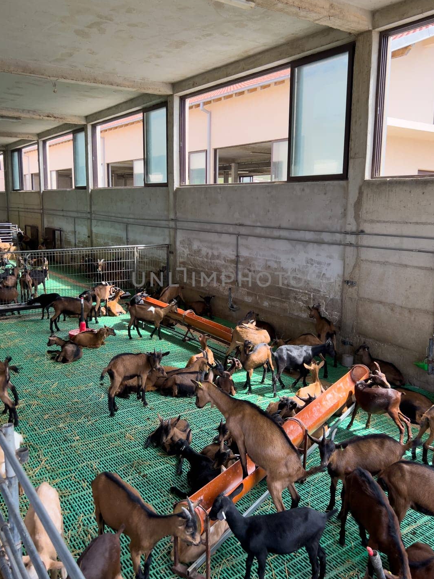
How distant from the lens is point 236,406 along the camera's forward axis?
4076mm

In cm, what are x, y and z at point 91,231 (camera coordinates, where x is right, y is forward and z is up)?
(-422, 1593, 194)

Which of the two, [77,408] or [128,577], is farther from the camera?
[77,408]

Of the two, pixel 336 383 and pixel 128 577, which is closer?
pixel 128 577

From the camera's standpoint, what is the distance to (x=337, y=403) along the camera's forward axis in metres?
4.96

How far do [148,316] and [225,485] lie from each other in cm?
497

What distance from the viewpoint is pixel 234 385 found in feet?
20.7

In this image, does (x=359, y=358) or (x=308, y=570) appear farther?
(x=359, y=358)

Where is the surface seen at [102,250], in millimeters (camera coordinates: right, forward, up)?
(-3466, 14261, 1183)

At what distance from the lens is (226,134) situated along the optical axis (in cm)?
1528

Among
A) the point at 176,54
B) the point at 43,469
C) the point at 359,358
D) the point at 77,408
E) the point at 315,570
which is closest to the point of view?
the point at 315,570

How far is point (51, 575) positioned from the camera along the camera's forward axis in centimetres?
290

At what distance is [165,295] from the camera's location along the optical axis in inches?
396

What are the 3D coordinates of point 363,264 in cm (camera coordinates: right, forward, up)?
(219, 698, 38)

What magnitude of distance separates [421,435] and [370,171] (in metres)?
4.04

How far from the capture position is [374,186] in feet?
22.0

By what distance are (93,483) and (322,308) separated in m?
5.17

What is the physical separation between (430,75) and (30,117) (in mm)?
12067

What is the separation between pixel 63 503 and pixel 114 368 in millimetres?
1835

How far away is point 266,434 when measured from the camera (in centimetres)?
372

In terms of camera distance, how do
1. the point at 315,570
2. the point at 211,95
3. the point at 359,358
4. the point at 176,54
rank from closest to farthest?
the point at 315,570 → the point at 359,358 → the point at 176,54 → the point at 211,95

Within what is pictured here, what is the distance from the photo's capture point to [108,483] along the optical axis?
3252mm

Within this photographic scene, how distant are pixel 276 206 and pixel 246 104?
7716 millimetres
